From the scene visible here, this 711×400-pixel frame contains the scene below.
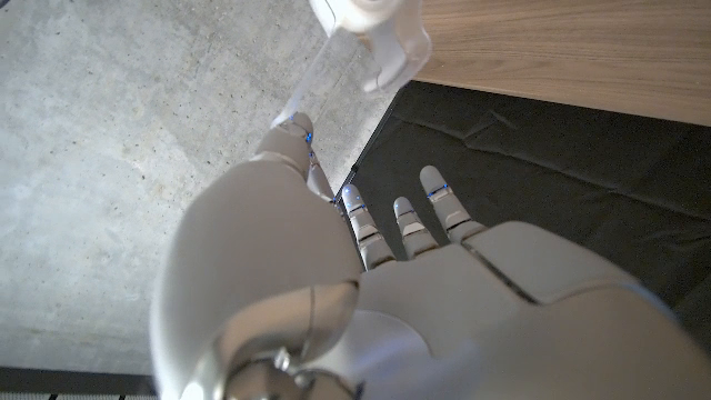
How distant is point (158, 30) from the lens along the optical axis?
640 millimetres

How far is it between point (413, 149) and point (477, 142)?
189mm

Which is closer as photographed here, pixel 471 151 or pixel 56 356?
pixel 471 151

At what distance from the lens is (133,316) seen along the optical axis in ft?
3.127

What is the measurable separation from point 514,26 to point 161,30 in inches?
31.54

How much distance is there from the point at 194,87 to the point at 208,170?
23.5 cm

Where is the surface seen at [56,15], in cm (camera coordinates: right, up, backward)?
(-67.7, 40.5, -57.0)

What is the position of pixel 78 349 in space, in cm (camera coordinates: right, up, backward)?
(-102.2, -49.3, -93.0)

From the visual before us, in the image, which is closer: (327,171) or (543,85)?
(543,85)

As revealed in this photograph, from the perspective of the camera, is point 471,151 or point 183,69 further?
point 183,69

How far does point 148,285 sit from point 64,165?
443 mm

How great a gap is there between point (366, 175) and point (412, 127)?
20.9 cm

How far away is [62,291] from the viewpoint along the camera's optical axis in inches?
32.60

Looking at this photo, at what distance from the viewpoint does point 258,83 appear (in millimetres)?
766

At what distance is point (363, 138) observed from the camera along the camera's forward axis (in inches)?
37.55

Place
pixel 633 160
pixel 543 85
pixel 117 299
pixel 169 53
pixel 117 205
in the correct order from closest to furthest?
pixel 633 160, pixel 543 85, pixel 169 53, pixel 117 205, pixel 117 299

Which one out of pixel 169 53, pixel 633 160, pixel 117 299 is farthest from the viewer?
pixel 117 299

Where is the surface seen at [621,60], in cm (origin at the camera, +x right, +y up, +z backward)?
(31.4, 15.5, -28.6)

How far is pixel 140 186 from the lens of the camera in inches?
30.55

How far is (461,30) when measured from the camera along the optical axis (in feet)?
1.416

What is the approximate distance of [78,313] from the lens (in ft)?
2.871

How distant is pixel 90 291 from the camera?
0.859 meters

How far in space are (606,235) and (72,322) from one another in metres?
1.488
